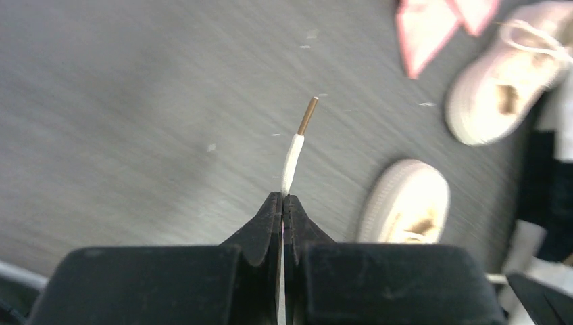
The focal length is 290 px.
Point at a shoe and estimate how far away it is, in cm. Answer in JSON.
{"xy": [498, 88], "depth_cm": 37.7}
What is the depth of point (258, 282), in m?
0.05
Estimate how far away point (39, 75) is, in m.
0.23
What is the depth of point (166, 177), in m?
0.28
